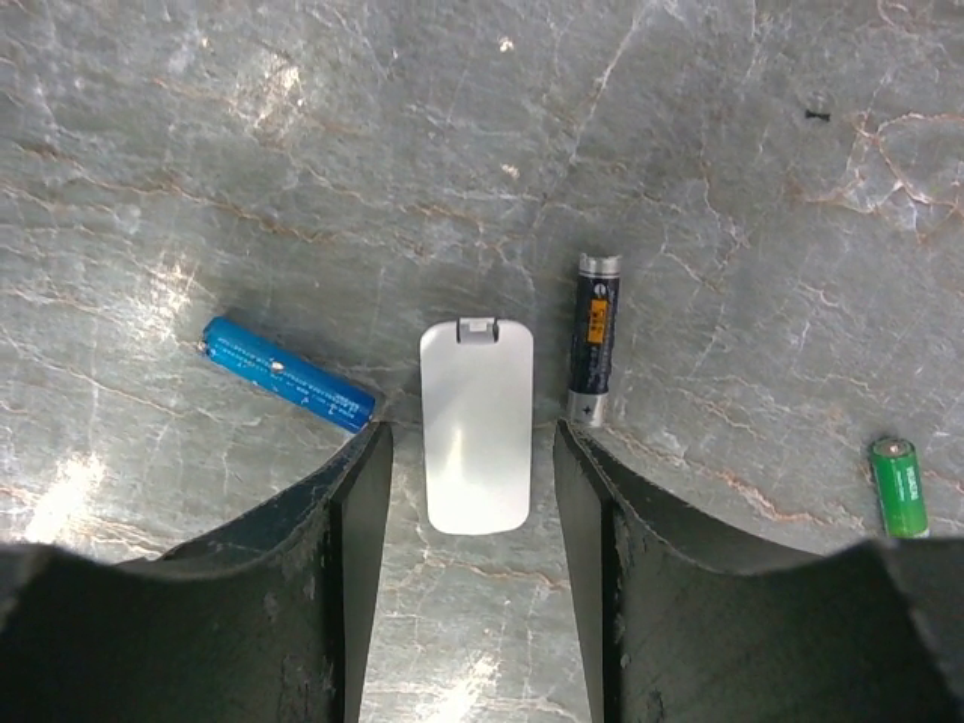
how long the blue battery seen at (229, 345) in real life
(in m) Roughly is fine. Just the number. 0.04
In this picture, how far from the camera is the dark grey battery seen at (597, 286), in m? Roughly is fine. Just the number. 0.14
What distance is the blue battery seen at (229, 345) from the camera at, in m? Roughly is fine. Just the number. 0.13
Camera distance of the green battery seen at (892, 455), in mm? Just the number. 157
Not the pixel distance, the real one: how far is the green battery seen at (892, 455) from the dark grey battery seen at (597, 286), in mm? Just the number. 96
